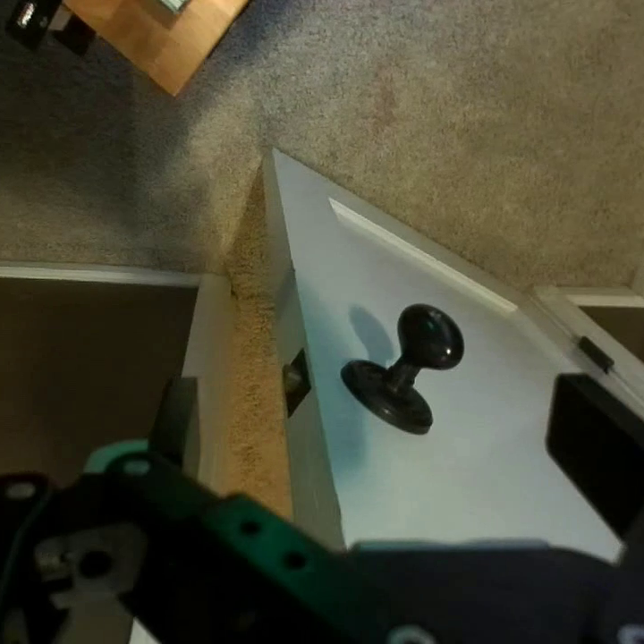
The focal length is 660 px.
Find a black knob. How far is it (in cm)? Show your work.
Location: (380, 385)
Edge pixels: (373, 411), (457, 327)
Size in pixels = sqrt((457 - 373)^2 + (411 - 327)^2) = 119 px
True size ≈ 7.4 cm
Depth = focal length * true size / size in pixels = 660 * 7.4 / 119 = 41.0 cm
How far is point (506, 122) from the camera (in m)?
1.268
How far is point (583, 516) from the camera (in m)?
0.445
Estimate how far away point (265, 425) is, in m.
1.565
